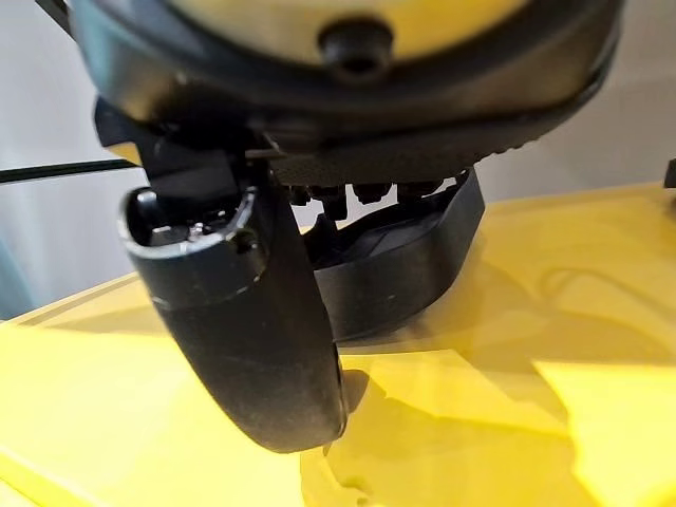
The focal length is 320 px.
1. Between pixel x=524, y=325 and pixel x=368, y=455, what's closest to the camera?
pixel x=368, y=455
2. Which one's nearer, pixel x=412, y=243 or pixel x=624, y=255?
pixel x=412, y=243
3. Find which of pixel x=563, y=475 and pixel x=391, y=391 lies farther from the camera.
pixel x=391, y=391
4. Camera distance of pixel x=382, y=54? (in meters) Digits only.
0.044
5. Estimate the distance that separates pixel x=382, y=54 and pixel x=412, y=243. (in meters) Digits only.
0.090
